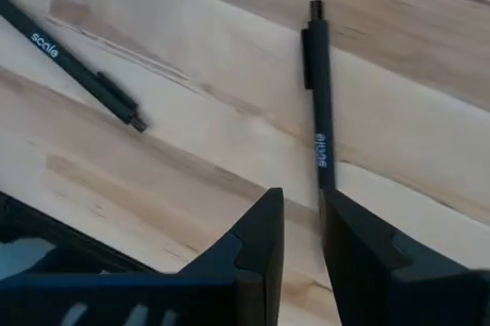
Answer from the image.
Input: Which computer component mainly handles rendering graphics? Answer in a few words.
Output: The graphics processing unit (GPU)
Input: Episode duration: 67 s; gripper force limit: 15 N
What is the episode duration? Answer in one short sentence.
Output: The episode duration is 67 seconds.
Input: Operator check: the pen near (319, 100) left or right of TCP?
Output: Right.
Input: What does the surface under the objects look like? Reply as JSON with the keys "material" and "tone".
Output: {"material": "wood", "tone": "light"}
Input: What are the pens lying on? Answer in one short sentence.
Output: The pens are lying on a wooden surface.
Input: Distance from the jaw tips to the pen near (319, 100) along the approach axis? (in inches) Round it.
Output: Roughly 3 in.
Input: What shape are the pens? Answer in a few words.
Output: Long, thin and straight
